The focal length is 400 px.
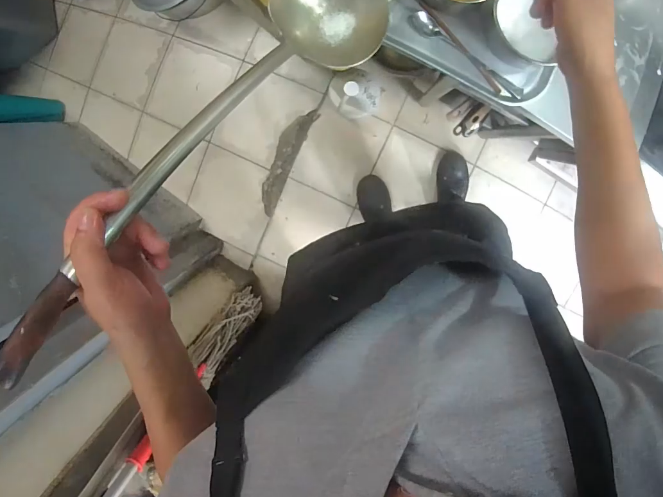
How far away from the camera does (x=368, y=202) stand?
1294 mm

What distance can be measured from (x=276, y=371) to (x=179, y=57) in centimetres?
129.4

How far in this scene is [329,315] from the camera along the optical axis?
30.7cm

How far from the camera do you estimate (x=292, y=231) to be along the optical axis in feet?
4.411

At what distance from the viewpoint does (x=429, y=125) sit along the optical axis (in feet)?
3.897

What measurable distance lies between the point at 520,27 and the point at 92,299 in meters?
0.578

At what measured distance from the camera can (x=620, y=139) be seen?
0.266 m

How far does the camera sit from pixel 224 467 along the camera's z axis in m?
0.212

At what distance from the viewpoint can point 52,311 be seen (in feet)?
0.748

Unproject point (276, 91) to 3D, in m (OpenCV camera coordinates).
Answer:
(-0.183, -0.520, 1.230)

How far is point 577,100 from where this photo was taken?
0.283 meters

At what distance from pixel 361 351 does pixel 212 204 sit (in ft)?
3.920

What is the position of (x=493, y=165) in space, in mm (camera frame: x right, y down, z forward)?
(537, -268, 1209)

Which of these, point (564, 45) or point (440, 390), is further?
point (564, 45)

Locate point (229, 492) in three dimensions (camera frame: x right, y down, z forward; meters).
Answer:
(-0.058, 0.143, 0.193)

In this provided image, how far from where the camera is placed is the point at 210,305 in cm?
109.8

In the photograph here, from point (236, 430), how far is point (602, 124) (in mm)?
371

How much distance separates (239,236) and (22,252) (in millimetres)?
800

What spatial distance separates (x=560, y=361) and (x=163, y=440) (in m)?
0.342
